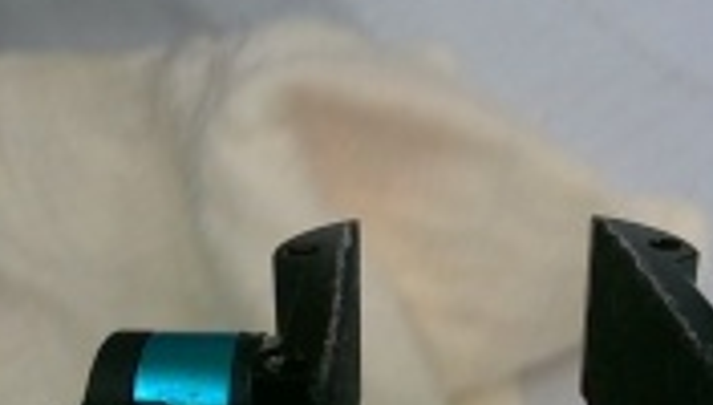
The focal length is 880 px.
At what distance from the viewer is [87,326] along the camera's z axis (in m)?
0.24

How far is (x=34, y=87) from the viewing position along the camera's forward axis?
0.32 m

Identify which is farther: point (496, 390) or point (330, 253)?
point (496, 390)

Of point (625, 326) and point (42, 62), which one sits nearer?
point (625, 326)

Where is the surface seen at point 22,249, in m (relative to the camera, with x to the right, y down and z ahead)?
(-0.098, 0.014, 0.262)

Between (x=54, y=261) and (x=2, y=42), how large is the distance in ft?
0.41

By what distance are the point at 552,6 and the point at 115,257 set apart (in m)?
0.17

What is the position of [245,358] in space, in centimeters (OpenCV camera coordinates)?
(-1.0, 1.4, 7.8)

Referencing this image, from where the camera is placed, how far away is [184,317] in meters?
0.23

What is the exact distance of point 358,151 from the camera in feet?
0.78

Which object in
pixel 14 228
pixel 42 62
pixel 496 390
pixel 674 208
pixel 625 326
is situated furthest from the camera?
pixel 42 62

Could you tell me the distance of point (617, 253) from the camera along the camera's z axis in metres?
0.10

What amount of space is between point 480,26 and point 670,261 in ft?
0.72

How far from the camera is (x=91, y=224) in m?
0.27

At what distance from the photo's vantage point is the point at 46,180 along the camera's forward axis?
282 millimetres

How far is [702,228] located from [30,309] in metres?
0.18

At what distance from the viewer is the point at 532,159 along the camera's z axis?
0.24 meters

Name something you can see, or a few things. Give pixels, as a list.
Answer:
- cloth (196,184)
